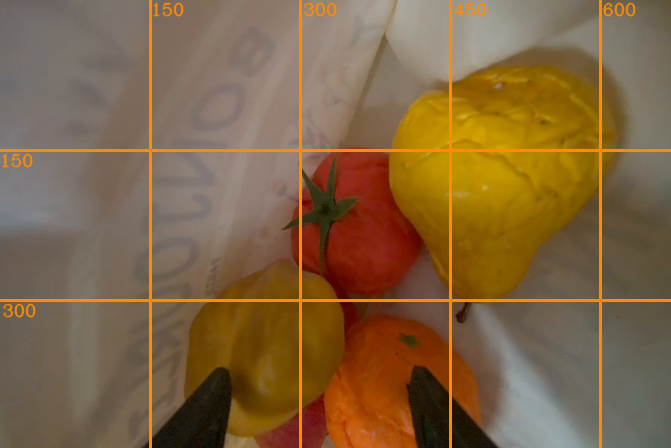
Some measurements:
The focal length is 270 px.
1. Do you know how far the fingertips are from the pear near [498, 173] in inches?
3.4 inches
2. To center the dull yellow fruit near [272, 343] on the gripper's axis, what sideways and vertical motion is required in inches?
0.7 inches left / 0.1 inches up
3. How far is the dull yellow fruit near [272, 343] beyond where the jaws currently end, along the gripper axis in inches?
0.6 inches
